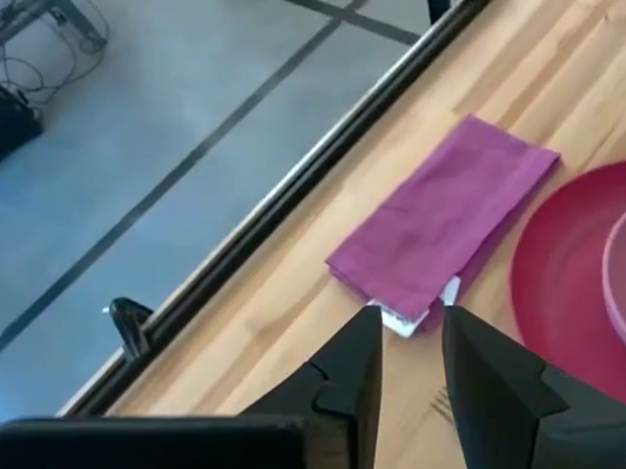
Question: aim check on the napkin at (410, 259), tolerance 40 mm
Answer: No

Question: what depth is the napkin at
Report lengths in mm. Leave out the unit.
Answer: 424

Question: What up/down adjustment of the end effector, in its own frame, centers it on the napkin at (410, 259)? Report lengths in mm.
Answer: 97 down

